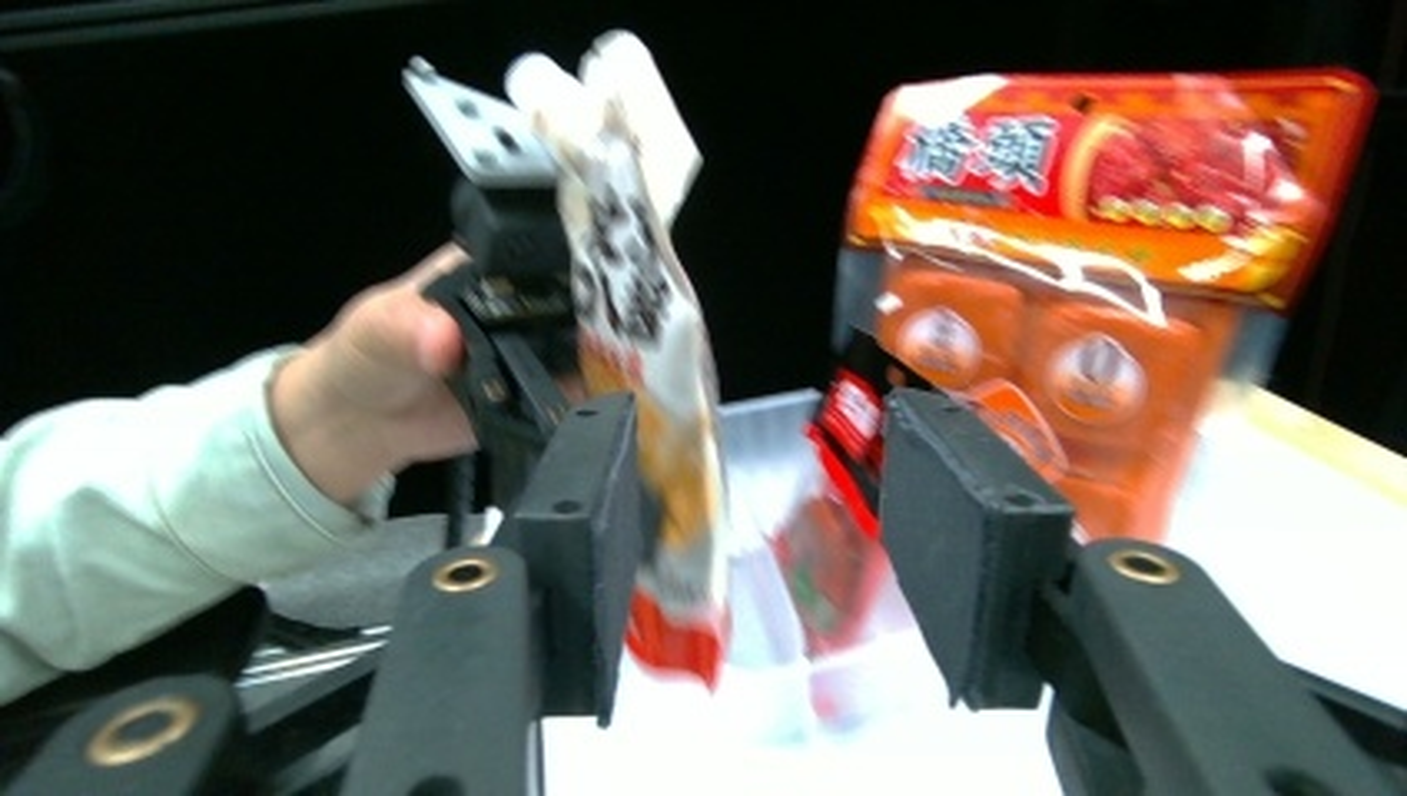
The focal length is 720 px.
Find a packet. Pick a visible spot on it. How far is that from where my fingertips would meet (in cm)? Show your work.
Where the fingertips would meet: pixel (759, 440), depth ≈ 11.2 cm
Packet: pixel (1093, 213), depth ≈ 30.5 cm
Ahead = object depth - fingertip depth = 30.5 - 11.2 = 19.3 cm
Right of the fingertips ≈ 15.7 cm
Down from the fingertips ≈ -8.5 cm
Straight-line distance = √(ahead² + right² + down²) = √(19.3² + 15.7² + (-8.5)²) = 26.3 cm
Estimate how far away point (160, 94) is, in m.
0.96
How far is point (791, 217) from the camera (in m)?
1.18
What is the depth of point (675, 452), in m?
0.17
